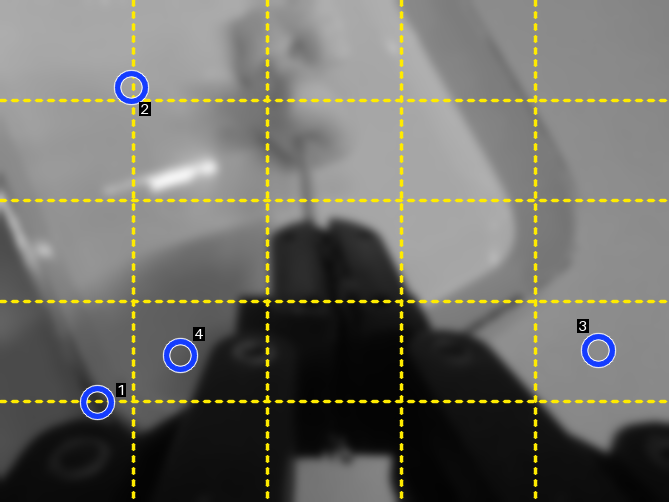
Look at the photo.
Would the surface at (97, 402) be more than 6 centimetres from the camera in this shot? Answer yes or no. Yes.
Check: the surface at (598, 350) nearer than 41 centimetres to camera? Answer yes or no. Yes.
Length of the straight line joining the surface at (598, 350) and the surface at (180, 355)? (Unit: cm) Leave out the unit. 13.6
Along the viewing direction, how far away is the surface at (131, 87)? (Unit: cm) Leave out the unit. 12.3
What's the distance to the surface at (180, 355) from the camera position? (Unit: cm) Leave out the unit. 10.8
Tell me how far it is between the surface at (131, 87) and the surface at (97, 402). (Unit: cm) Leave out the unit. 7.7
